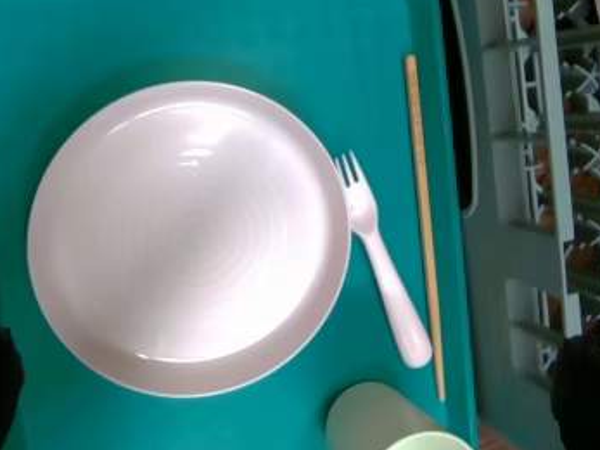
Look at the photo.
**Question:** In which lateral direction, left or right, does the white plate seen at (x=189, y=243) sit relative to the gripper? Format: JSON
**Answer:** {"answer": "left"}

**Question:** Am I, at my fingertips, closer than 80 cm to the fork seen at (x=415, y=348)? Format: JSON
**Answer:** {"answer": true}

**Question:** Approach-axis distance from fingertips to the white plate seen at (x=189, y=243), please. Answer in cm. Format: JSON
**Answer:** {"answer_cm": 21}

